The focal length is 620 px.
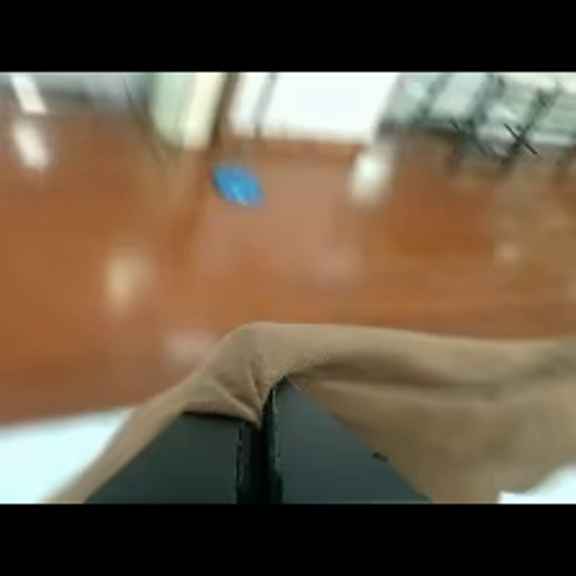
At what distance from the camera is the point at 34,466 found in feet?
2.447

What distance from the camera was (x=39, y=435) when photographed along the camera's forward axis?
77.8cm

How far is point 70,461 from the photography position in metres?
0.765

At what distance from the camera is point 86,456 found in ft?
2.542

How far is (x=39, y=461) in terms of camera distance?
0.753 meters

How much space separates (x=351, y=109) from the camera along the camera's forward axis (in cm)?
324.7
